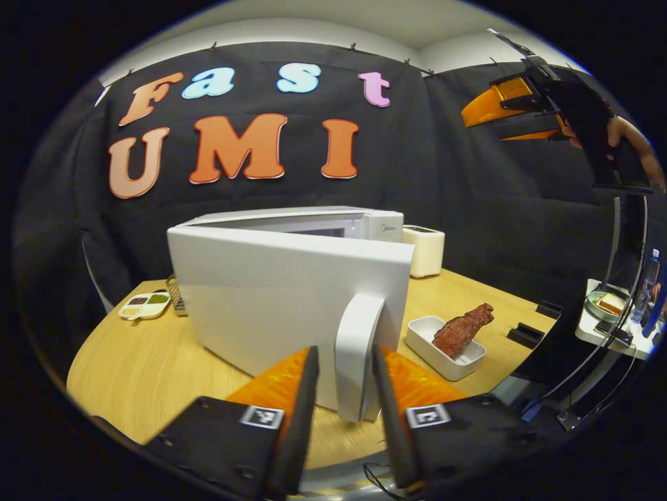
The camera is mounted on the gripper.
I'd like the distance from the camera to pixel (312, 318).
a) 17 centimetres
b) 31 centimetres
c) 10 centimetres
a
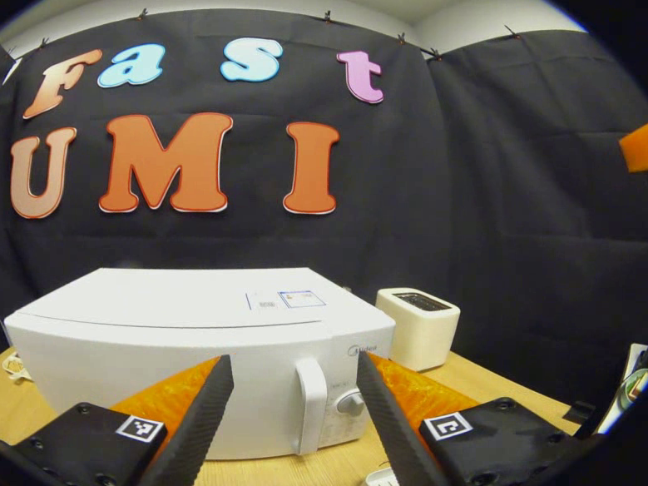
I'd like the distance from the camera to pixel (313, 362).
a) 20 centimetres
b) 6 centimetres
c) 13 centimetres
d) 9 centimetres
a
